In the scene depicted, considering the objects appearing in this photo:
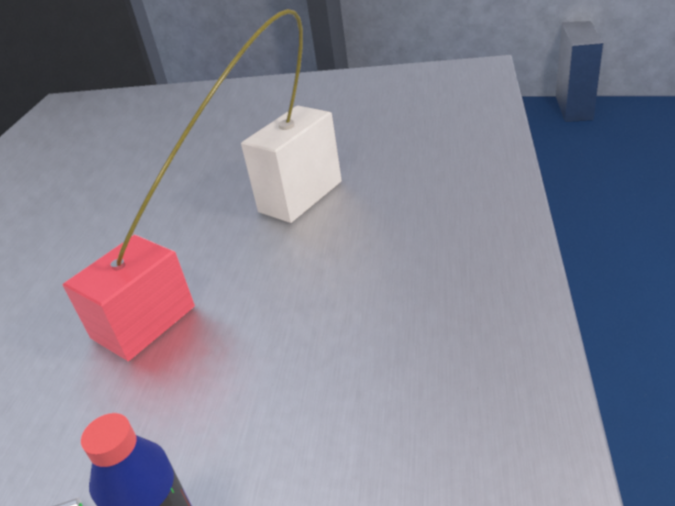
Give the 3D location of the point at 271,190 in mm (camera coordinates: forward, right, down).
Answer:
(774, -81, -78)

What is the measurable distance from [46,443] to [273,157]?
382 mm

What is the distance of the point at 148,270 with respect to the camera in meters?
0.618

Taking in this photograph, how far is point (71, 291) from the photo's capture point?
61.2 centimetres

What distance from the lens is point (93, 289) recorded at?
1.982 ft

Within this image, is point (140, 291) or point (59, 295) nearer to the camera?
point (140, 291)

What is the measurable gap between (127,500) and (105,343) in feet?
0.926

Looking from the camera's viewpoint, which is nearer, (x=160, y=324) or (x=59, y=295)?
(x=160, y=324)

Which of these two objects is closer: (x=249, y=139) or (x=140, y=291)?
(x=140, y=291)

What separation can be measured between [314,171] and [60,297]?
341 millimetres

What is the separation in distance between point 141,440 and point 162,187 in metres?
0.565

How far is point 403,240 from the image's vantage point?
733mm

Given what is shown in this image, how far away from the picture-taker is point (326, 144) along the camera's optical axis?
2.630ft

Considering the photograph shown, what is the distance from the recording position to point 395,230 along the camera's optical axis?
2.462 feet

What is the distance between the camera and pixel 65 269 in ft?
2.545

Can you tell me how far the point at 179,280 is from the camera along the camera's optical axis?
2.151 feet

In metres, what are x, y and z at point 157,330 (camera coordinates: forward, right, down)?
(0.650, -0.188, 0.081)
